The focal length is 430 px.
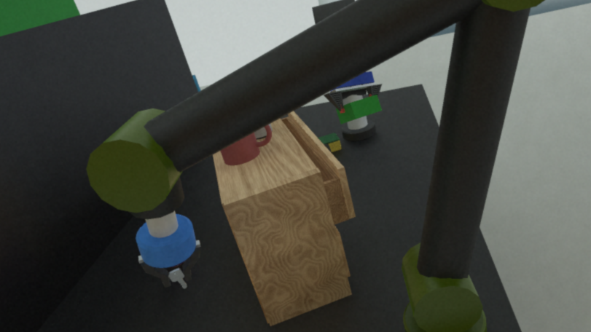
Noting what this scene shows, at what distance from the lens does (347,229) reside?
1.006 m

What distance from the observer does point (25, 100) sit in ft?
3.381

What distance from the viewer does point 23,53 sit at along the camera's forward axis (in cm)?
104.6

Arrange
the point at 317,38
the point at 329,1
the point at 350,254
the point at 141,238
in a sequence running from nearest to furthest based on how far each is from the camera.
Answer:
the point at 317,38, the point at 141,238, the point at 350,254, the point at 329,1

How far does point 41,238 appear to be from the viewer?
101.3 cm

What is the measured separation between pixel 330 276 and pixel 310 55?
0.466 meters

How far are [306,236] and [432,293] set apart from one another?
23.6 centimetres

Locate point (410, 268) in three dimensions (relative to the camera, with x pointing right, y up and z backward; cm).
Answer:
(17.8, -15.8, -65.6)

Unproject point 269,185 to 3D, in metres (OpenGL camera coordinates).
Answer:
(-0.043, -0.032, -0.705)

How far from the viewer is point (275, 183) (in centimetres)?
70.6

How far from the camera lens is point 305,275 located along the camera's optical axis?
77.5 centimetres

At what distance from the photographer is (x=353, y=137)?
1.427 meters

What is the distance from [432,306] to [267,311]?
1.029 feet

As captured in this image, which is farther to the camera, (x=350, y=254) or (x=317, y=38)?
(x=350, y=254)

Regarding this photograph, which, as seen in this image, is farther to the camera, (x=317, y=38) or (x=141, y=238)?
(x=141, y=238)

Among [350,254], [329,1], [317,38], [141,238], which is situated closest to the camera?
[317,38]

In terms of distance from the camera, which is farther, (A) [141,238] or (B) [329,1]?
(B) [329,1]

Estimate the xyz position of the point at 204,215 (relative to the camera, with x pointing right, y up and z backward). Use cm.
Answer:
(-26.4, -14.5, -124.1)

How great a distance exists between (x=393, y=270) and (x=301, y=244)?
0.221 meters

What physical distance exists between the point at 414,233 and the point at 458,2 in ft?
1.966

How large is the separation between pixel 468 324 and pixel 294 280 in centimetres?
30.0

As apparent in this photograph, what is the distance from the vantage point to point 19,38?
1040 millimetres

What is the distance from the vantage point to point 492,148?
1.672 feet
